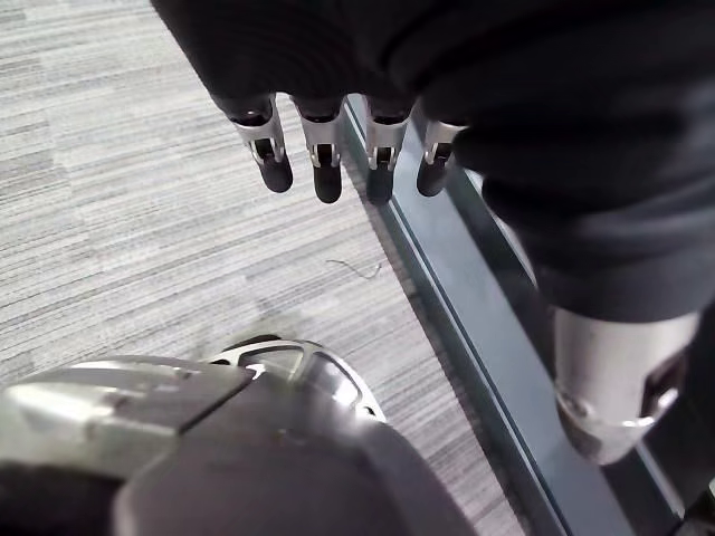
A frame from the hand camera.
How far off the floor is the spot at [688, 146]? 57.5 cm.
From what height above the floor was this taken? 60.8 cm.
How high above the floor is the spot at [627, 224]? 56.2 cm.
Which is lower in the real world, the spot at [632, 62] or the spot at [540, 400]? The spot at [540, 400].
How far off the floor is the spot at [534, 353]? 14.2 cm.
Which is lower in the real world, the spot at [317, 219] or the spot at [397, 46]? The spot at [317, 219].
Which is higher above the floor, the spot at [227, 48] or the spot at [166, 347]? The spot at [227, 48].
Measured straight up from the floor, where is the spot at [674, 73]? 58.1 cm.
